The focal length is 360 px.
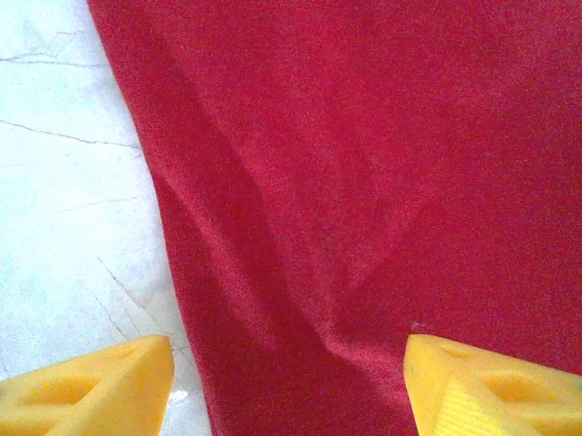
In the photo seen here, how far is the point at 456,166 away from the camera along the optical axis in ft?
0.46

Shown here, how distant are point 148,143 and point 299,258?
0.207 feet

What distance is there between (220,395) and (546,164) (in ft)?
0.51

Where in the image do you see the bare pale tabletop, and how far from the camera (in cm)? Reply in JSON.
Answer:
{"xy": [64, 182], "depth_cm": 11.0}

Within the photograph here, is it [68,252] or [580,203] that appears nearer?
[68,252]

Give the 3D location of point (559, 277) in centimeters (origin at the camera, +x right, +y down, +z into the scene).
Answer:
(11.3, 2.4, 14.6)

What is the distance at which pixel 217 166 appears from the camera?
12.0cm

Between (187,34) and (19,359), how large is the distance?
0.377ft

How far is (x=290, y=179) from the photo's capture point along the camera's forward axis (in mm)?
125

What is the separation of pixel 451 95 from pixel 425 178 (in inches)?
1.36

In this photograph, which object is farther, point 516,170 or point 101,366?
point 516,170

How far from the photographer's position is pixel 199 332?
0.12 meters

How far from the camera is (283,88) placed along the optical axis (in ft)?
0.41

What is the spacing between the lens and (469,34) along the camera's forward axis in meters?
0.14

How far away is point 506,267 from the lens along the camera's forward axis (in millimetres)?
143

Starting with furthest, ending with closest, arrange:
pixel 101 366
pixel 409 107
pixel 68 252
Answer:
1. pixel 409 107
2. pixel 68 252
3. pixel 101 366

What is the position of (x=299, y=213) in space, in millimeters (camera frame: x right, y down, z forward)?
(5, -2, 125)

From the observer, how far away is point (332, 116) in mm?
128
